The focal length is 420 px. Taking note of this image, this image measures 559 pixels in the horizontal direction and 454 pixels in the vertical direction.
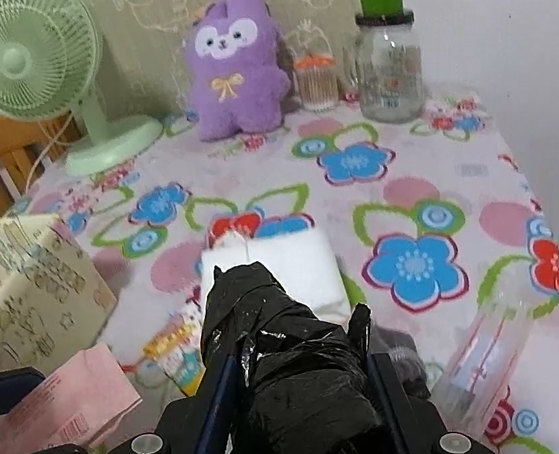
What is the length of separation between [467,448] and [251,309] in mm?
82

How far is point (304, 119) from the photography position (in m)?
0.560

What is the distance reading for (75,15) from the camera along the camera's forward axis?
1.382 feet

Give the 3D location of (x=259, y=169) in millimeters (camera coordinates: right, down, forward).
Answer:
(-23, -66, 472)

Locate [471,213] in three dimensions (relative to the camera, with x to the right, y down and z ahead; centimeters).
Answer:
(16.9, -1.4, 34.0)

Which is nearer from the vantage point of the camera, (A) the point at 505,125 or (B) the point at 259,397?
(B) the point at 259,397

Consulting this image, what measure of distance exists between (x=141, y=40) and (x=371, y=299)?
23.03 inches

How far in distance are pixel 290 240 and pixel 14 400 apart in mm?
191

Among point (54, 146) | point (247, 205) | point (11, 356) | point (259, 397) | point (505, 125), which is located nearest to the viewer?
point (259, 397)

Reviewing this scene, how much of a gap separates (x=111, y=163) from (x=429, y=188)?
17.54 inches

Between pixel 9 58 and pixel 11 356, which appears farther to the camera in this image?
pixel 9 58

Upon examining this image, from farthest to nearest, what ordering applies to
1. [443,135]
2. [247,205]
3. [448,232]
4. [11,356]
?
1. [443,135]
2. [247,205]
3. [448,232]
4. [11,356]

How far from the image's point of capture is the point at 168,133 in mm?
632

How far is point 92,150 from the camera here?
0.598 m

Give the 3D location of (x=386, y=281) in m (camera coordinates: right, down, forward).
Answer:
(0.079, 0.039, 0.297)

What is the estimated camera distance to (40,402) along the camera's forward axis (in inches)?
5.20

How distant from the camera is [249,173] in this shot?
0.467 metres

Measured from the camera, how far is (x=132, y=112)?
717mm

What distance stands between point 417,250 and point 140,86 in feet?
1.892

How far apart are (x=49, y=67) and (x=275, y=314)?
0.485 metres

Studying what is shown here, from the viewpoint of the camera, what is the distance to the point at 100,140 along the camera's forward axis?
61.2 cm

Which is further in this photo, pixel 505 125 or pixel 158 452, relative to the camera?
pixel 505 125

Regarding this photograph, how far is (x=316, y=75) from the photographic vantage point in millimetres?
544
